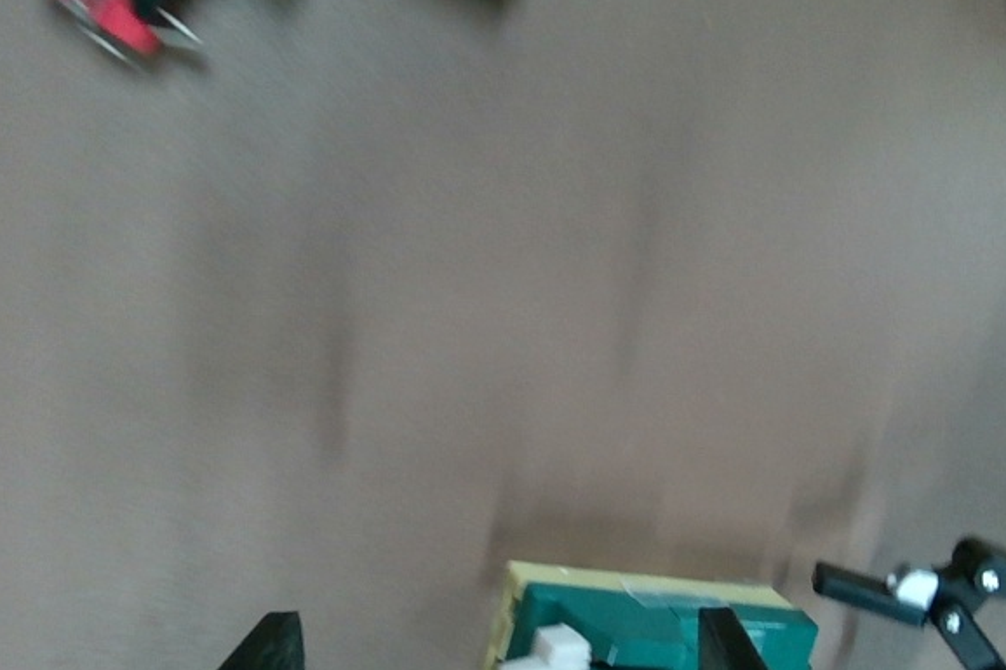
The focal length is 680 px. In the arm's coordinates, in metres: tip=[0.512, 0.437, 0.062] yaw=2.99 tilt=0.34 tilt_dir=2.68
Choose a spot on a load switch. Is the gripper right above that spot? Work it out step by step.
Load switch: at (655, 663)
Where the gripper would land: (450, 520)
Gap right in the picture ≈ 0.053 m
Gap up in the picture ≈ -0.037 m
Picture right, in the arm's axes = (cos(yaw), sin(yaw)) = (cos(2.99), sin(2.99)) = (-0.989, 0.151)
Picture up, in the arm's axes = (-sin(yaw), cos(yaw)) = (-0.151, -0.989)
Move = gap right · picture right + gap up · picture up = 0.053 · (-0.989, 0.151) + (-0.037) · (-0.151, -0.989) = (-0.047, 0.045) m
Goal = tip + move = (0.512, 0.437) + (-0.047, 0.045) = (0.465, 0.482) m
Length of the move = √((-0.047)² + 0.045²) = 0.065 m
Lined up (within 0.02 m)? 0.065 ≥ 0.02, so no
